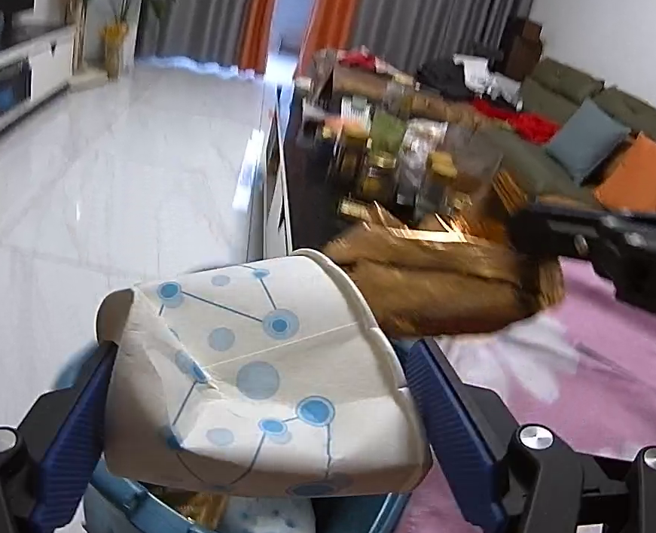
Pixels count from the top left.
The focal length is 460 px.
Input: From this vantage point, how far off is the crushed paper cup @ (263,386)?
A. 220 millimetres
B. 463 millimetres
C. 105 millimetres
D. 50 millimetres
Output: C
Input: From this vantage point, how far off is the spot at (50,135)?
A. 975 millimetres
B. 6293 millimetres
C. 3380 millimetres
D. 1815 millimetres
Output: D
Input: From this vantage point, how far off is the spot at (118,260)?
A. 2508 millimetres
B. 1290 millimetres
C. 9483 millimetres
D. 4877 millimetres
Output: B
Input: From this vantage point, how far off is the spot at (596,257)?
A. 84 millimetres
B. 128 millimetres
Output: B
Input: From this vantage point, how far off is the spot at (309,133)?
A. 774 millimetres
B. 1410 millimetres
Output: B
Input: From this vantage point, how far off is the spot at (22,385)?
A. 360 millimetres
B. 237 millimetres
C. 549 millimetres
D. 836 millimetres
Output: D
